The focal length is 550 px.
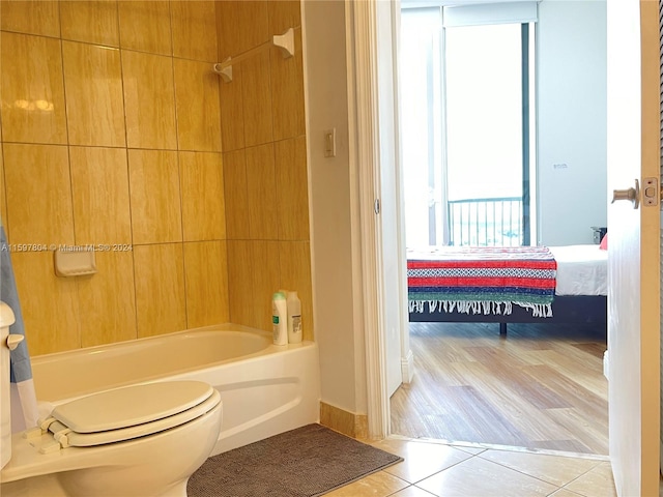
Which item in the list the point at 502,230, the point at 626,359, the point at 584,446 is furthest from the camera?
the point at 502,230

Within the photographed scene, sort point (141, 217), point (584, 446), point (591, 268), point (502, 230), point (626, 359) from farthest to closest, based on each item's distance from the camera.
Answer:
point (502, 230) → point (591, 268) → point (141, 217) → point (584, 446) → point (626, 359)

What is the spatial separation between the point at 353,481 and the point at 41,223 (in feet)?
5.31

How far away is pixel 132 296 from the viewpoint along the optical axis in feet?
8.42

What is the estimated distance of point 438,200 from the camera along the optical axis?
6.20 metres

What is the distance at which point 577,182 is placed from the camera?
5.85 meters

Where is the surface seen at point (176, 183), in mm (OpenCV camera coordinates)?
(-764, -319, 2705)

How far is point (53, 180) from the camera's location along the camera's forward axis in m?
2.31

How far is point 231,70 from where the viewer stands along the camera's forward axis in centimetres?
272

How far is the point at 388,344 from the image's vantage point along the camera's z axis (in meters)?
2.66

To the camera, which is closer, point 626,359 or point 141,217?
point 626,359

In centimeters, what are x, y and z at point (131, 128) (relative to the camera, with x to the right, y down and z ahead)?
(-93, -55, 254)

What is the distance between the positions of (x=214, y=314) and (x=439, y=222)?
12.7ft

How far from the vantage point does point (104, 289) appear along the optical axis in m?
2.47

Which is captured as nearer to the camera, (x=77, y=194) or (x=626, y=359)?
(x=626, y=359)

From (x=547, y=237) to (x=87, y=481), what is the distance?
5515 millimetres

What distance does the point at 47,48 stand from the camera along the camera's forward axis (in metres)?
2.29

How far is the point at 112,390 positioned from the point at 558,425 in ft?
5.79

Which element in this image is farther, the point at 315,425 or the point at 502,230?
the point at 502,230

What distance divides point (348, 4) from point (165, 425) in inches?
65.3

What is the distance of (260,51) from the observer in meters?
2.52

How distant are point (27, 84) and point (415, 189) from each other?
4535mm

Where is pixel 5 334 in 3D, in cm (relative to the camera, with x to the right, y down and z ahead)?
(-72, 19, 121)
